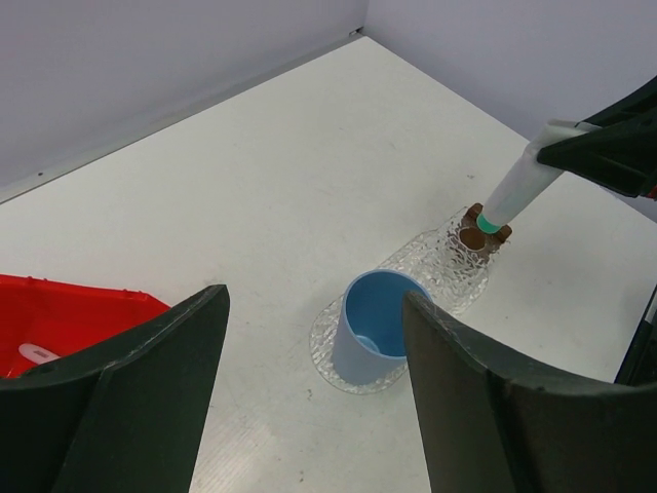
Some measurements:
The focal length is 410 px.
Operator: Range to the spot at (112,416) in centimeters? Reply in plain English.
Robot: The spot at (112,416) lies at roughly 7.2 cm from the camera.
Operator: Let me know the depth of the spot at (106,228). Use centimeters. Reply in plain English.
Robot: The spot at (106,228) is at a depth of 50.4 cm.
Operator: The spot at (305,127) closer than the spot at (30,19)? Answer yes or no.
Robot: no
